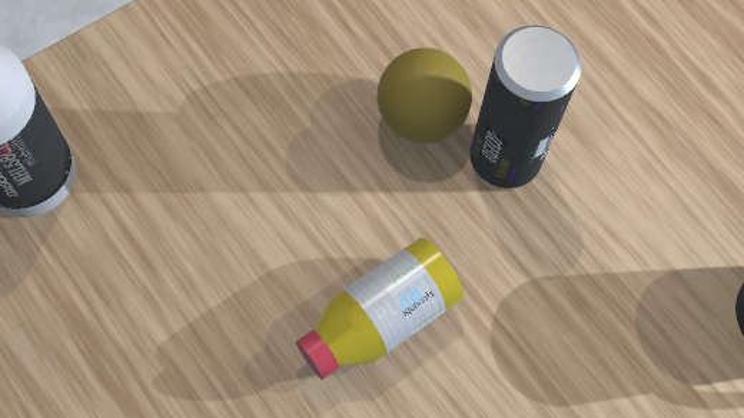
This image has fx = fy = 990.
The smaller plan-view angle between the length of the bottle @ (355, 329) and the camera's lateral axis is 36°.
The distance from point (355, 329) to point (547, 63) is 20.0 centimetres.
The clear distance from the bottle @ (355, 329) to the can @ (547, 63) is 7.4 centimetres.
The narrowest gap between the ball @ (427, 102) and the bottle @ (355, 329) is 7.3 centimetres.
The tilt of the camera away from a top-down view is 23°.
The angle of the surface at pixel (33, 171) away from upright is 0°.
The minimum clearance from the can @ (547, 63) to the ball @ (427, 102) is 0.8 centimetres.
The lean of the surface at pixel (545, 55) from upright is 90°.
